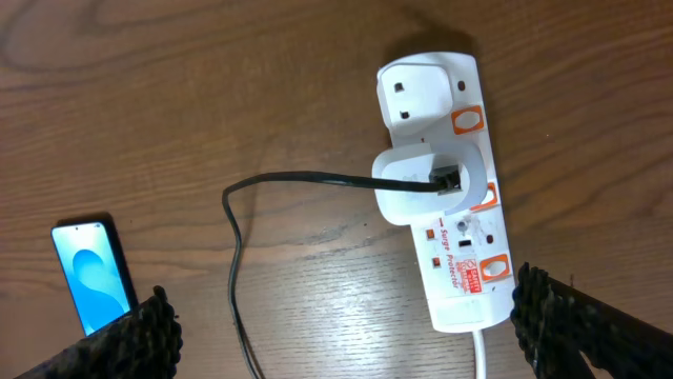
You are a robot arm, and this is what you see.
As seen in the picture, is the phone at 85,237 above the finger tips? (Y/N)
Y.

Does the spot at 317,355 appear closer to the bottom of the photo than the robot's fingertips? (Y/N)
Y.

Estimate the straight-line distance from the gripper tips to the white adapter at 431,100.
0.173 metres.

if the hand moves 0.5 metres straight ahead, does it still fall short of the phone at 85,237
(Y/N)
N.

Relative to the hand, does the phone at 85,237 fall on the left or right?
Left.

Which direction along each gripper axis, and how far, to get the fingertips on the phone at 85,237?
0.251 metres left, 0.116 metres down, 0.216 metres forward.

